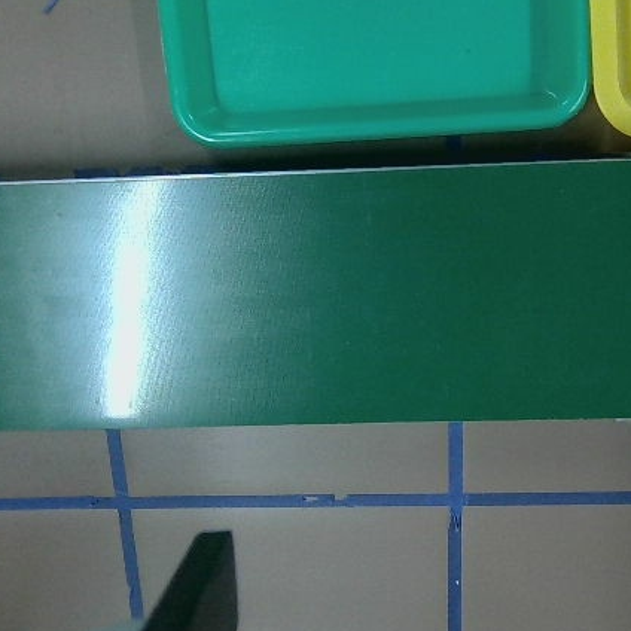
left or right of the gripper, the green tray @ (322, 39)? left
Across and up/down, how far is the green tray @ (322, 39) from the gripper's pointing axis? 55 mm to the left, 184 mm up
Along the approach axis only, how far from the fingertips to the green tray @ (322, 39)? 289 mm
